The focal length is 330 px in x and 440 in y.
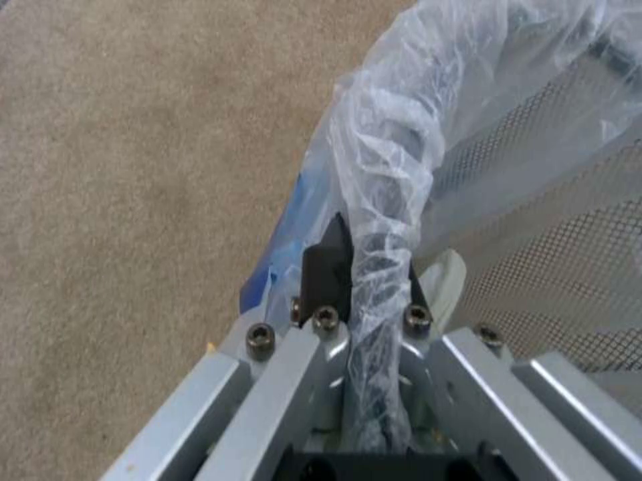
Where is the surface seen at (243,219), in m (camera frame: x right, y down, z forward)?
(-0.093, -0.022, 0.399)

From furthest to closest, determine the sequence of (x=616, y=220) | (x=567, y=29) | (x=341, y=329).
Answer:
(x=616, y=220)
(x=567, y=29)
(x=341, y=329)

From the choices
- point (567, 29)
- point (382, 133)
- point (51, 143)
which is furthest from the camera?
point (51, 143)

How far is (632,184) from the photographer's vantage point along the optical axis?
15.8cm

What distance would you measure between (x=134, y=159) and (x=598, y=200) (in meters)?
0.44

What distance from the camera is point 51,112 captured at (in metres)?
0.40

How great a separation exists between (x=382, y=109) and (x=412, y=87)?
0.01 metres

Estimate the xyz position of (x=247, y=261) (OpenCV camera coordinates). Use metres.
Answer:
(-0.085, 0.016, 0.384)

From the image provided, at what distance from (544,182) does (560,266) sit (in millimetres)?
40

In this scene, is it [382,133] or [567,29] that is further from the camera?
[567,29]

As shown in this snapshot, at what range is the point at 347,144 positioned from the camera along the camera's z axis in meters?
0.12

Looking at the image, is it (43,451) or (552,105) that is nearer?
(552,105)

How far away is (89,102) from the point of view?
0.42 meters

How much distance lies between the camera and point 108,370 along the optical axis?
12.88 inches

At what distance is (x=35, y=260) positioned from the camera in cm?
34.7

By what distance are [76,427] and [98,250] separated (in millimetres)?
137

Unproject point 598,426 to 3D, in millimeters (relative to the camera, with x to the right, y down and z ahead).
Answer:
(56, 28, 65)

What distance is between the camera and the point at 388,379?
0.10 m

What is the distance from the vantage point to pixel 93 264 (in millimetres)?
355

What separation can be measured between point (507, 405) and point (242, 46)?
19.94 inches

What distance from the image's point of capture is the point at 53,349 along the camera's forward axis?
325 millimetres

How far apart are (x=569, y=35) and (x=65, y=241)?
454 millimetres
